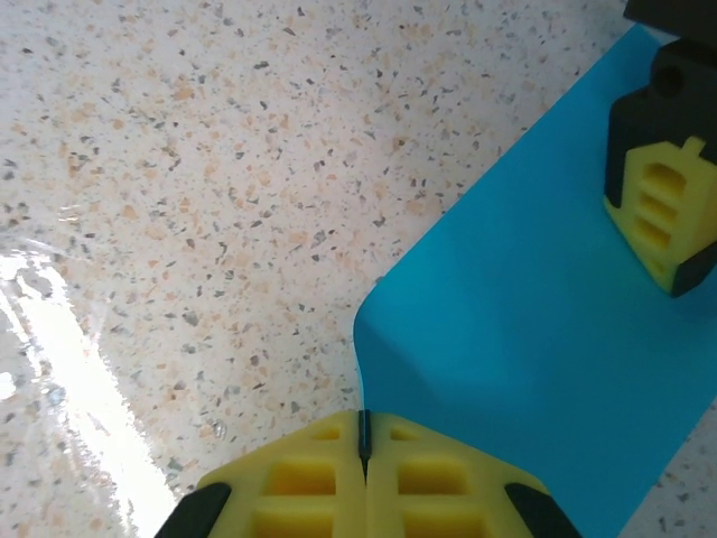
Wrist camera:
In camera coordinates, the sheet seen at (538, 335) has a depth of 125 millimetres.
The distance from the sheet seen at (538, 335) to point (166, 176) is 115 millimetres.
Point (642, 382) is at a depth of 127 millimetres.
